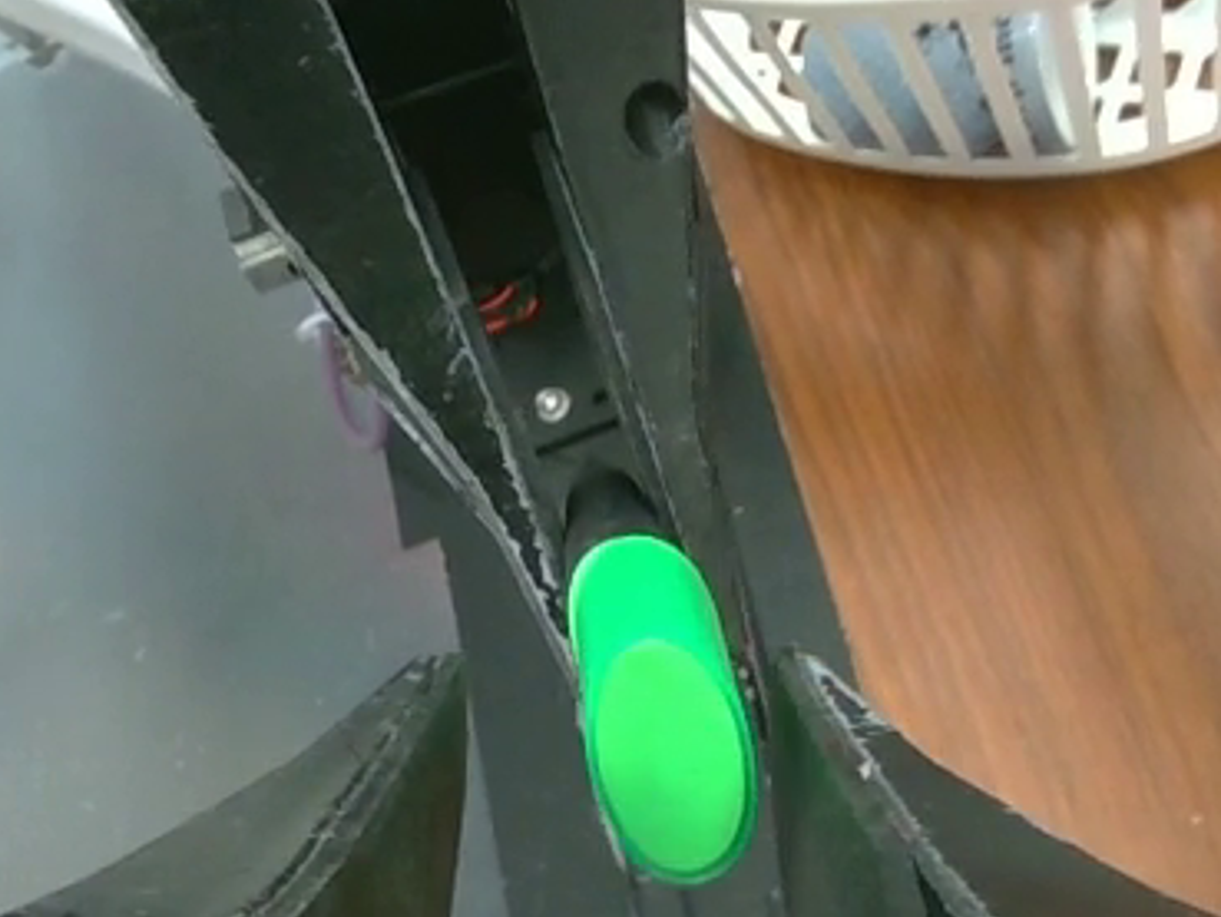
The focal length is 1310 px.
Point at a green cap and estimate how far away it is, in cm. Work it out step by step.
Position in the image: (670, 739)
Opposite edges: (584, 722), (738, 696)
Size in the image = √((738 - 584)² + (722 - 696)²) = 156 px
Actual size ≈ 1.4 cm
Depth = focal length × actual size / size in the image = 1310 × 1.4 / 156 = 11.8 cm
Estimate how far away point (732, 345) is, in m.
0.504
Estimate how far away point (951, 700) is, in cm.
43.5
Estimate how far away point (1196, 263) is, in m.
0.435
